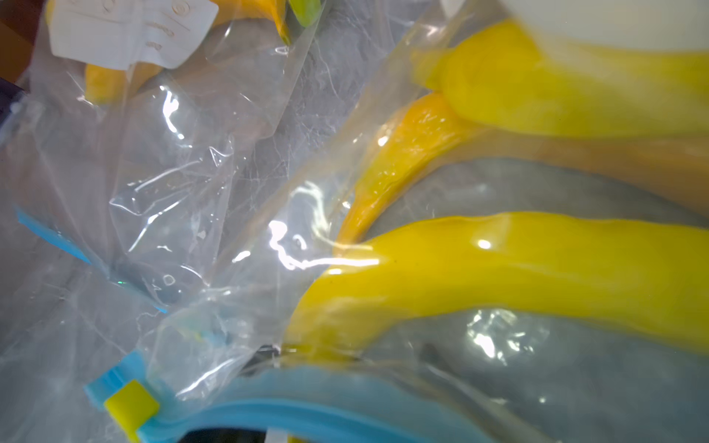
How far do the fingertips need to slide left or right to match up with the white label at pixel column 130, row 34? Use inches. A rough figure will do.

Should be 5 in left.

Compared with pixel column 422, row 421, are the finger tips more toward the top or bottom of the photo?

The finger tips are nearer the top of the photo than pixel column 422, row 421.

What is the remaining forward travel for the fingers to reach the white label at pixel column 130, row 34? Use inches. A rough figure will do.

5 in ahead.

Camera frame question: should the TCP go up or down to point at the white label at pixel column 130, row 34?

Needs to go up.

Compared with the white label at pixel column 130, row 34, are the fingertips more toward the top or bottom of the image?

The fingertips are closer to the bottom edge than the white label at pixel column 130, row 34.

